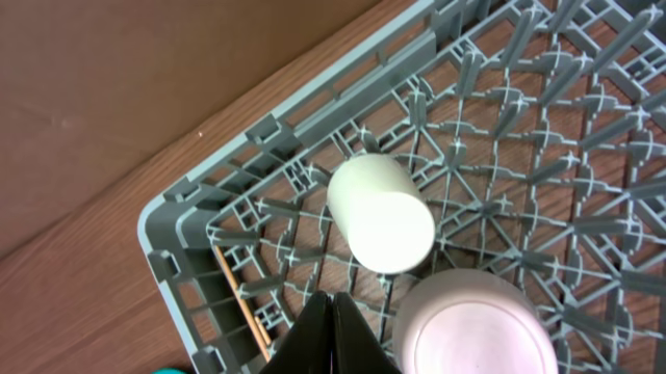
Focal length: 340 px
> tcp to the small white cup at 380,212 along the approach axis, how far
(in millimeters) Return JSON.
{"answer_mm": 112}
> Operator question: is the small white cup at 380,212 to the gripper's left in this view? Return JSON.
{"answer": false}
